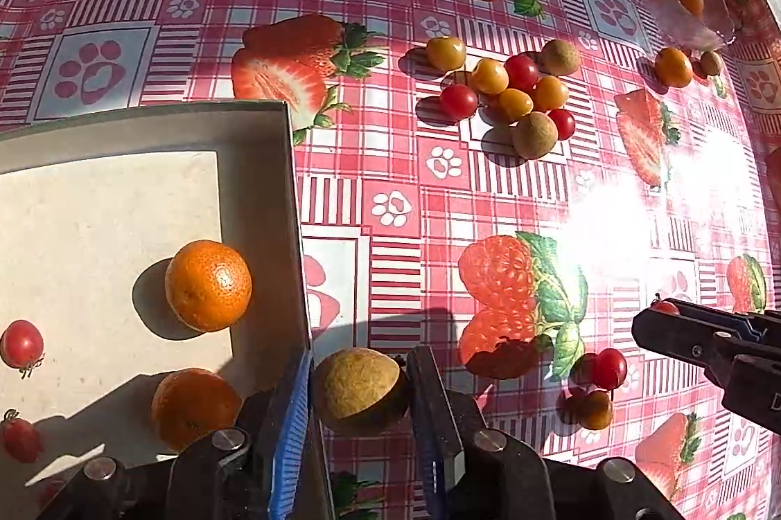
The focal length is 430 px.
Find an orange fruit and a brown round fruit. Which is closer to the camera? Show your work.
Orange fruit: at (208, 280), depth ≈ 15.8 cm
Brown round fruit: at (357, 390), depth ≈ 10.6 cm
Compare the depths: 10.6 < 15.8
Closer: brown round fruit
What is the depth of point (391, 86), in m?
0.228
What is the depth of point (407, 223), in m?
0.215
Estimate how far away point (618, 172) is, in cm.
24.9
